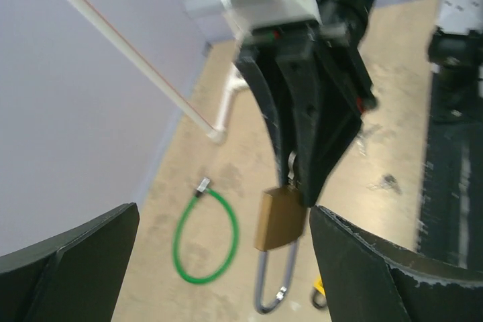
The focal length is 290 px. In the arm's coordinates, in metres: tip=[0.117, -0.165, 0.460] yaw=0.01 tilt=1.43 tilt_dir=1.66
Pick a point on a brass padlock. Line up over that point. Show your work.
Brass padlock: pixel (284, 210)
Going straight down, the gripper lands at: (363, 303)
Error right in the image: about 0.007 m (as if seen from straight overhead; perspective puts the point's pixel left of the landing spot)
Error up in the image: about 0.027 m
Image right, in the arm's axes = (cos(yaw), sin(yaw)) = (cos(0.01), sin(0.01)) = (1.000, 0.010)
Image up, in the arm's axes = (-sin(yaw), cos(yaw)) = (-0.010, 1.000)
Move = error right * image right + error up * image up = 0.007 * (1.000, 0.010) + 0.027 * (-0.010, 1.000) = (0.007, 0.027) m
New position = tip + move = (0.117, -0.165) + (0.007, 0.027) = (0.124, -0.138) m
Distance to move = sqrt(0.007^2 + 0.027^2) = 0.028 m
Lined up to begin with (within 0.02 m)? 0.028 >= 0.02, so no
